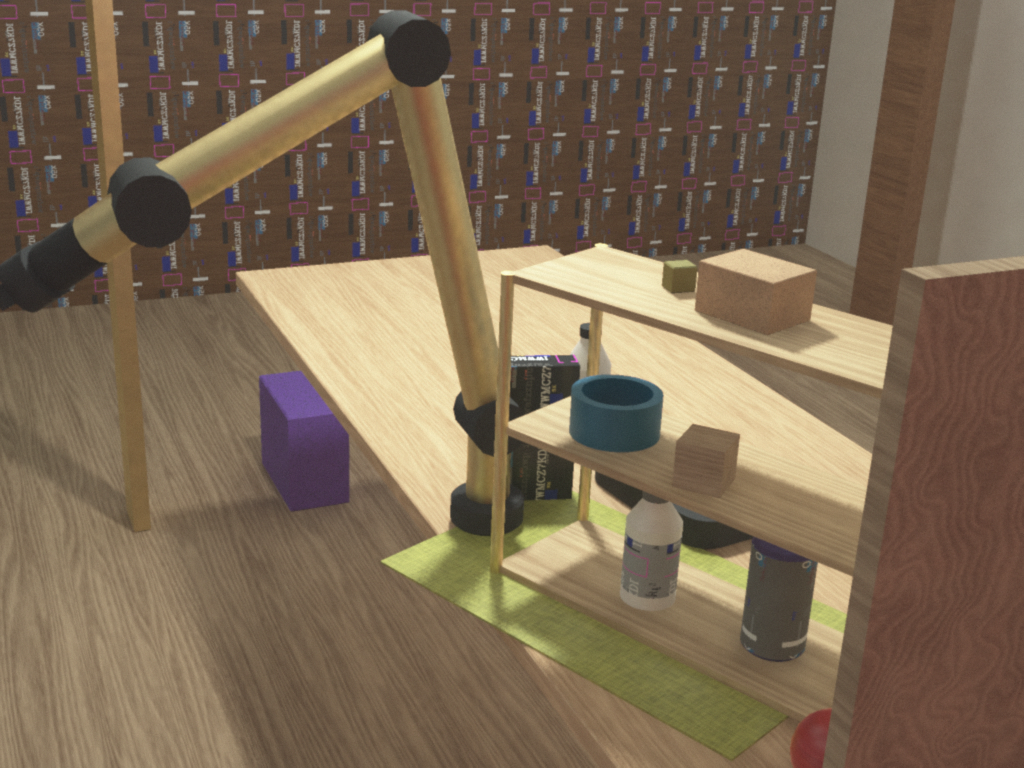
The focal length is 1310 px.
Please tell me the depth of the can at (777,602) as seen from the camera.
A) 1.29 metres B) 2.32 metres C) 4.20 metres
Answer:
A
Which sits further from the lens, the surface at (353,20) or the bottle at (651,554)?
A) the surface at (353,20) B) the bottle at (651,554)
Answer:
A
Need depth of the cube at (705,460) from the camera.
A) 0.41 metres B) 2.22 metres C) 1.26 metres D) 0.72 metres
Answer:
C
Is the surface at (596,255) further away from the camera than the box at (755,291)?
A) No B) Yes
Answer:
B
